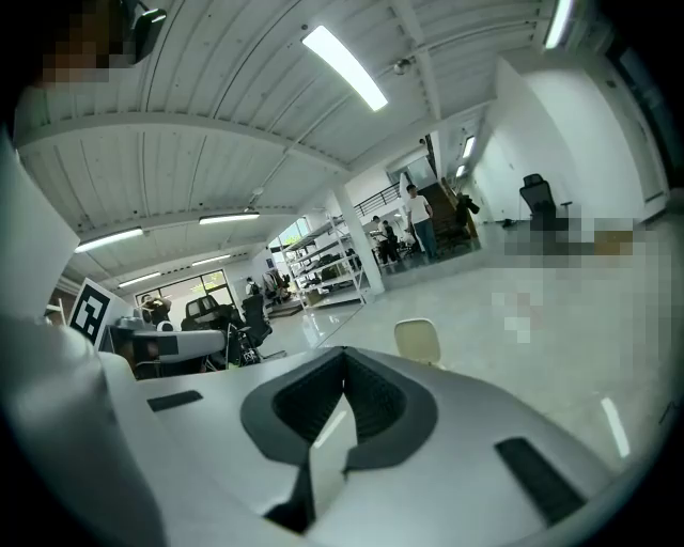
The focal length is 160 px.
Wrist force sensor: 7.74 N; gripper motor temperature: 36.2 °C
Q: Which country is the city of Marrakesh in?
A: Marrakesh is in Morocco.
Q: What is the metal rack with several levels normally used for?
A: It is normally used for storing things on its shelves.
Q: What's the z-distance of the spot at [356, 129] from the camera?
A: 2.12 m
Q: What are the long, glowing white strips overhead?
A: Ceiling lights.
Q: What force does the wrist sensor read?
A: 7.74 N.
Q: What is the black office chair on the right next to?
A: It is next to a white wall.
